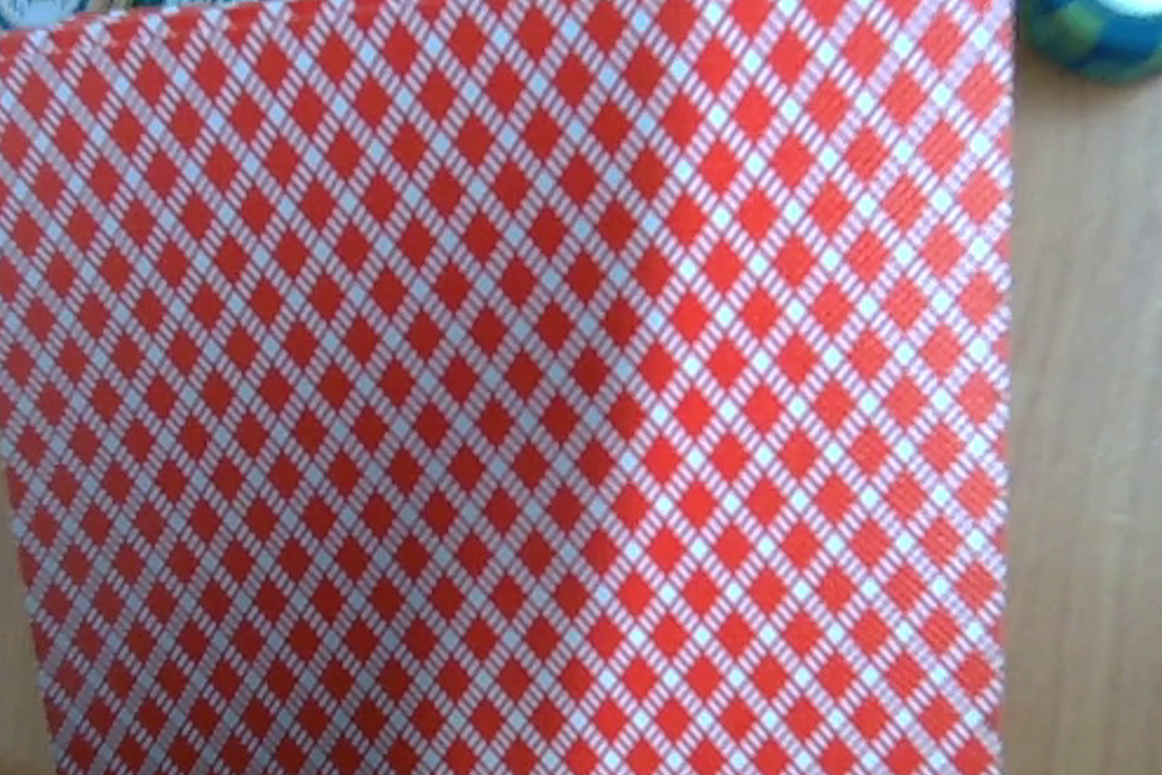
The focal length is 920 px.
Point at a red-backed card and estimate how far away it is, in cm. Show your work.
Pixel: (496, 355)
Endpoints: (7, 473), (1002, 463)
Apparent span = sqrt((1002 - 7)^2 + (473 - 463)^2) = 995 px
Real span ≈ 6.4 cm
Distance from the camera = focal length * real span / apparent span = 920 * 6.4 / 995 = 5.9 cm
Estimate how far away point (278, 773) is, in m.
0.062
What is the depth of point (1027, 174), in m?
0.198
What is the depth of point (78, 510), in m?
0.062
